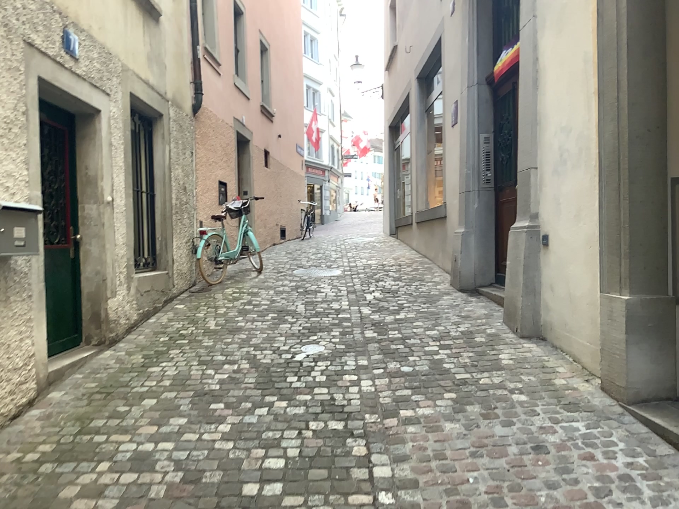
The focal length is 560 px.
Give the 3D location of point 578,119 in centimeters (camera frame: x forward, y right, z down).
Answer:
(370, 160, -89)

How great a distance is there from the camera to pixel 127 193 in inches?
197

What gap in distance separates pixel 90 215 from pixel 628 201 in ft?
12.6

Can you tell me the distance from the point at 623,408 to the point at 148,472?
8.04 feet

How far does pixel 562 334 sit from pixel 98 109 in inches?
154

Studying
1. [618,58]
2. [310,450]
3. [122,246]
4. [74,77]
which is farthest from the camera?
[122,246]

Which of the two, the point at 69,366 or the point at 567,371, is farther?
the point at 69,366

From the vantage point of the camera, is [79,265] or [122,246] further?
[122,246]

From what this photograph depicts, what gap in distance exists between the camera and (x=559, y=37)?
4.06 metres

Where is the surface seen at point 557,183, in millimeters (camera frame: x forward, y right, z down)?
(4094, 1617, -521)

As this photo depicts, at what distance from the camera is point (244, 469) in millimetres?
2584

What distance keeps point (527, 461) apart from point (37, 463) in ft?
7.43

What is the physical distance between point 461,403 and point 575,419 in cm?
61

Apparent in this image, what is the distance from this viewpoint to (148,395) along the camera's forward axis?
137 inches

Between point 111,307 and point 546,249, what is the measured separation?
11.5 ft

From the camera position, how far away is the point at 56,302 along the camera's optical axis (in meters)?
4.08

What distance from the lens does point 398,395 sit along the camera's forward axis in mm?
3418

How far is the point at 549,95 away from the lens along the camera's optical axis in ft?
14.0

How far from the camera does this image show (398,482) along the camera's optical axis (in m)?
2.45

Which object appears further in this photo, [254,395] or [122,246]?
[122,246]

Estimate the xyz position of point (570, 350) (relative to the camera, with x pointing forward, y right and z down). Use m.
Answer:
(3.92, 1.64, 0.66)

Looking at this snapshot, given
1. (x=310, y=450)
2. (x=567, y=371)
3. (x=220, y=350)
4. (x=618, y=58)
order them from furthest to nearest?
(x=220, y=350) → (x=567, y=371) → (x=618, y=58) → (x=310, y=450)

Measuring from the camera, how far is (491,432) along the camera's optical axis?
2.86m
